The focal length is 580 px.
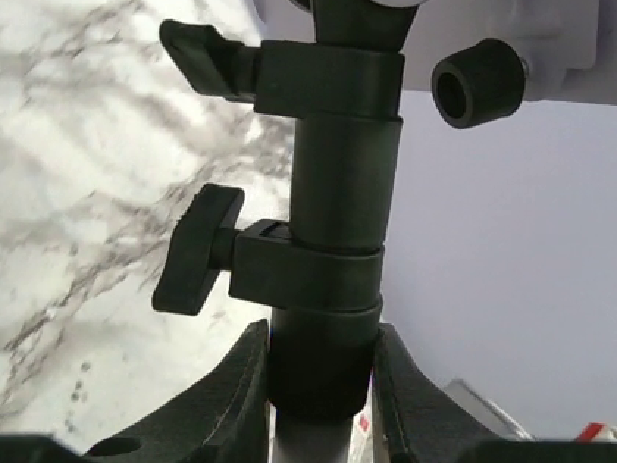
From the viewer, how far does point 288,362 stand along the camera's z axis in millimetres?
125

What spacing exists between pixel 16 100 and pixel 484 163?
434 mm

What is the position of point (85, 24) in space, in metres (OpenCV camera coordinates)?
(-0.162, -0.151, 0.442)

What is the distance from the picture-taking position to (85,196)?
15.28 inches

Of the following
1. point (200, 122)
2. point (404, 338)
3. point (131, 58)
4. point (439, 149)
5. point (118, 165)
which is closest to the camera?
point (118, 165)

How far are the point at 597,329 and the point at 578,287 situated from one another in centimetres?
5.1

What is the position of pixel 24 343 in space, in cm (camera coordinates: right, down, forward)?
(-15.4, 6.1, 32.0)

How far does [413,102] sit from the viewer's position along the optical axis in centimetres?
62.3

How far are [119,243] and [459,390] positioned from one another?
0.263 metres

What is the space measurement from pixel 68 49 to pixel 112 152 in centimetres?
7.7

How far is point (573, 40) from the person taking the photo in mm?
116

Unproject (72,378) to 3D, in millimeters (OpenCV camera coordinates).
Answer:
(-135, 85, 336)

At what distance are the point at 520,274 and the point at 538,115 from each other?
16.9cm

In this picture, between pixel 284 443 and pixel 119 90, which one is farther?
pixel 119 90

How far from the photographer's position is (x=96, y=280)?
0.372m

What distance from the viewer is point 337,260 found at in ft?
0.376

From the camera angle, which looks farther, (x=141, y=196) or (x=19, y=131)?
(x=141, y=196)

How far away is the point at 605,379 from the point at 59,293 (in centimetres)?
54.1

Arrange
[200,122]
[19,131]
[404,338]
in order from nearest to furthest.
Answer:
[19,131], [200,122], [404,338]

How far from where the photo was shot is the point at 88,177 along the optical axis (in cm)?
39.5

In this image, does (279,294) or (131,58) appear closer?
(279,294)

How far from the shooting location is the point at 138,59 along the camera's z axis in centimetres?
47.7

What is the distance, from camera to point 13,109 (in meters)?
0.368
